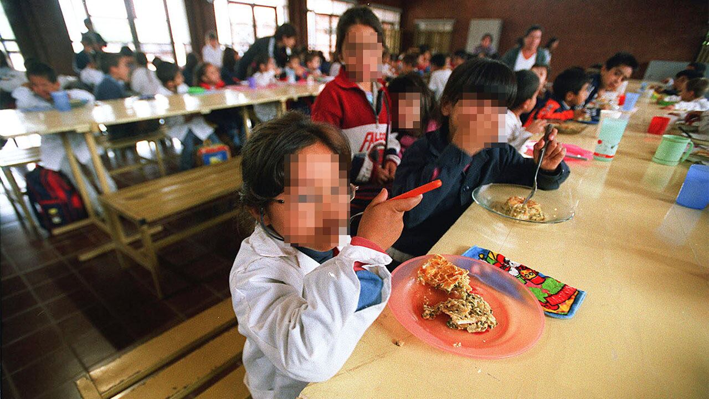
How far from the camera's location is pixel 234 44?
26.3 ft

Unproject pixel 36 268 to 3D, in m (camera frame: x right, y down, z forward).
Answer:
(-2.19, 0.48, 2.26)

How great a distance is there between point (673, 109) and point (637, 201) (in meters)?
3.06

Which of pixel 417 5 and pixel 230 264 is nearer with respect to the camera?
pixel 230 264

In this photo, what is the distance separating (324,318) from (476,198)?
33.6 inches

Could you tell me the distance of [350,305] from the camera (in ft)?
1.88

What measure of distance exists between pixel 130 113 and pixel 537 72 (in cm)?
402

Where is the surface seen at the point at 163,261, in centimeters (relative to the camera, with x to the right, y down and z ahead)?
(-136, 44, 234)

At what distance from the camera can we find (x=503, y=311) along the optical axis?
0.75 meters

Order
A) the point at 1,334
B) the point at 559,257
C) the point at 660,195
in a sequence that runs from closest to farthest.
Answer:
the point at 559,257 < the point at 660,195 < the point at 1,334

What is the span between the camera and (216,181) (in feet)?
7.72

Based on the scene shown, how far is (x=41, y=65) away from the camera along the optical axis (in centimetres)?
301

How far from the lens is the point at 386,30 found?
1647 mm

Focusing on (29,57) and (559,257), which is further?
(29,57)

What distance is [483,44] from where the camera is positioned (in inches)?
404

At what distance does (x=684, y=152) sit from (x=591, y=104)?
1763mm

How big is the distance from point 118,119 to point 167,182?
0.69m

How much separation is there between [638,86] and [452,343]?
707cm

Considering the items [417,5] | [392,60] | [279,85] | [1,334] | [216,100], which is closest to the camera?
[1,334]

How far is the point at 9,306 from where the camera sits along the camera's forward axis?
194 centimetres

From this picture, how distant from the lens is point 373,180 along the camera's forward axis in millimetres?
1783

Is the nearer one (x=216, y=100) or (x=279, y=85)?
(x=216, y=100)

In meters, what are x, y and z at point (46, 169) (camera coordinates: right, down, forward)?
(-2.47, -0.24, 2.64)
